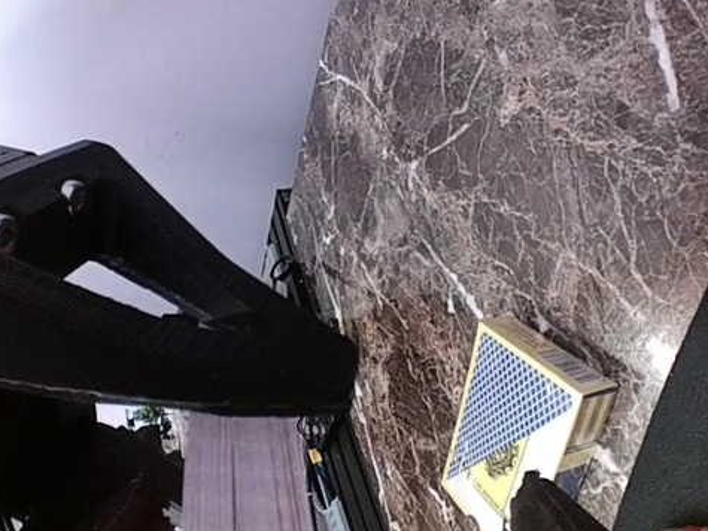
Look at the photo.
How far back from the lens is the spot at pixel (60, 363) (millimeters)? about 63 mm
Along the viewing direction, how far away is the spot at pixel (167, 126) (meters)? about 0.523 m
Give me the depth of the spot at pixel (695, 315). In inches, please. about 5.2 in
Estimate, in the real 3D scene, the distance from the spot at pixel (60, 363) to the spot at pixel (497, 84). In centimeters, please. about 21.8 cm
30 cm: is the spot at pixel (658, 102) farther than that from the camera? no
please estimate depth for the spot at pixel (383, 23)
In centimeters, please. about 33.5 cm
